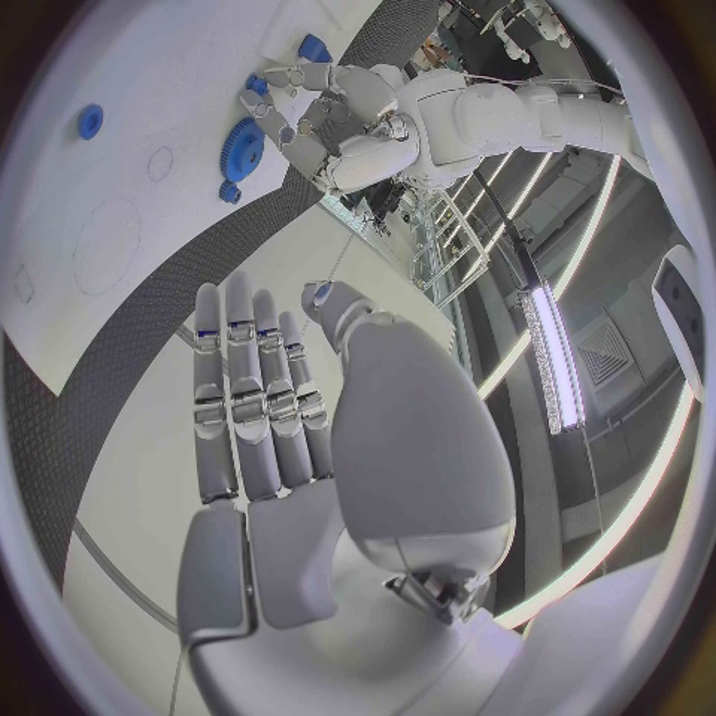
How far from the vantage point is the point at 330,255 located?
126.0 centimetres

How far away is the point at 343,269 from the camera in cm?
128.9

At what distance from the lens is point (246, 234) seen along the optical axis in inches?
11.36

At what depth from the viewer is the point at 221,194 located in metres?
0.16

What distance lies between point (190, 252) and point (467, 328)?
359.4cm

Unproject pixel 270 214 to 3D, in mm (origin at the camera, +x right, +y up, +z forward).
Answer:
(-156, 218, 329)

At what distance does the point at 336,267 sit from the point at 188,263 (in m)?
1.15

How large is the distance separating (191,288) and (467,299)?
4.07 metres

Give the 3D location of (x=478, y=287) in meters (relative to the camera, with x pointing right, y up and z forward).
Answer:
(2.336, 1.017, 3.189)

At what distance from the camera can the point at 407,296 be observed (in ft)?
4.86

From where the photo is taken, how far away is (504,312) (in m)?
2.53

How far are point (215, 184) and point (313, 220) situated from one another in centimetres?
122.3

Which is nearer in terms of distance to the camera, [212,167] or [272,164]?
[212,167]

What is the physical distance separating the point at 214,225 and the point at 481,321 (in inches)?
143.35

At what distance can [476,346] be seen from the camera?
2886 mm

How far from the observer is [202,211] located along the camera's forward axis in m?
0.15

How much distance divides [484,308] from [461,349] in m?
0.78

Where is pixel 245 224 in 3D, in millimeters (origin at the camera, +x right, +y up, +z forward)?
(-167, 165, 261)

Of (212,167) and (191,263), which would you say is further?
(191,263)

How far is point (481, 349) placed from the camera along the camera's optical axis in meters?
2.80
